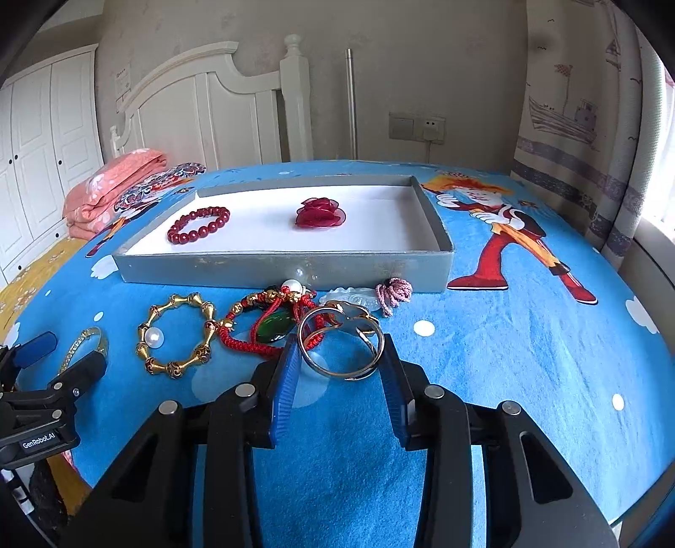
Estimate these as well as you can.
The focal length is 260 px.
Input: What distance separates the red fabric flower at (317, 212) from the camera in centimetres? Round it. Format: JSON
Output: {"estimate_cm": 23}
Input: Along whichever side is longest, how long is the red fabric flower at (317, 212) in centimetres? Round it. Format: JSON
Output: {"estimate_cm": 5}
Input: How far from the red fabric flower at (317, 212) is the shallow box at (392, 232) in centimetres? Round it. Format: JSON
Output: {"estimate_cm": 7}
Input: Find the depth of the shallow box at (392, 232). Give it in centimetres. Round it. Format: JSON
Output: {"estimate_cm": 23}
